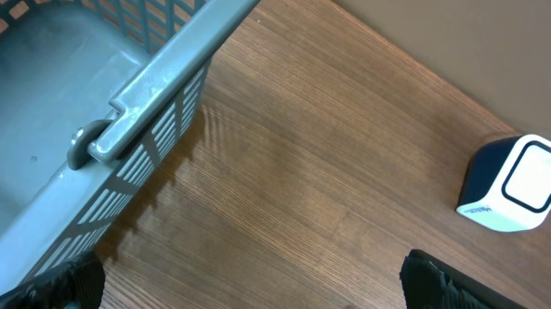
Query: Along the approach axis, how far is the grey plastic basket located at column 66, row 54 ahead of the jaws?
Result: 31.1 centimeters in the pointing direction.
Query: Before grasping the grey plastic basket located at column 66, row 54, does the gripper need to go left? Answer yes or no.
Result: Yes
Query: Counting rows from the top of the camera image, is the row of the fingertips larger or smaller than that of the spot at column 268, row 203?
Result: The row number is larger for the fingertips.
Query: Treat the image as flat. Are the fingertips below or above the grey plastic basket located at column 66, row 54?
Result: The fingertips appear below the grey plastic basket located at column 66, row 54 in the image.
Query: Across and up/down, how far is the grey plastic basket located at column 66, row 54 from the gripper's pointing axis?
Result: It's 22.8 centimeters to the left and 2.8 centimeters up in the gripper's frame.
